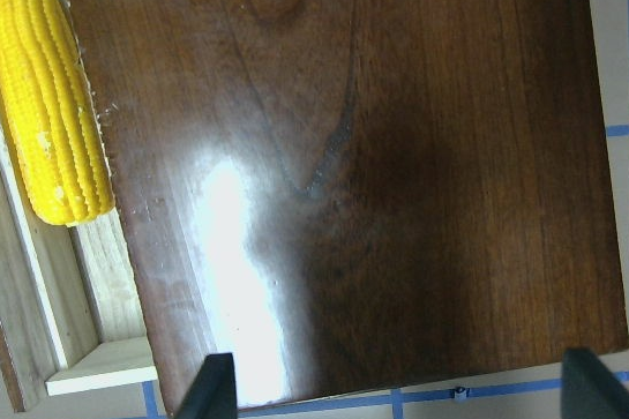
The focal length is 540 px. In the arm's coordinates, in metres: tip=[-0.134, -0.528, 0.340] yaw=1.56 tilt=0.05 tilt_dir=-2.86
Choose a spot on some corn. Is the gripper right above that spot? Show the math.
Corn: at (43, 87)
Spot straight below the gripper: (381, 259)
Gap right in the picture: about -0.201 m
Gap up in the picture: about 0.101 m
Picture right, in the arm's axes = (cos(yaw), sin(yaw)) = (cos(1.56), sin(1.56)) = (0.011, 1.000)
Picture up, in the arm's axes = (-sin(yaw), cos(yaw)) = (-1.000, 0.011)
Move = gap right * picture right + gap up * picture up = -0.201 * (0.011, 1.000) + 0.101 * (-1.000, 0.011) = (-0.103, -0.200) m
New position = tip + move = (-0.134, -0.528) + (-0.103, -0.200) = (-0.237, -0.728) m
Length of the move = sqrt((-0.103)^2 + (-0.200)^2) = 0.225 m
Lined up (within 0.02 m)? 0.225 >= 0.02, so no
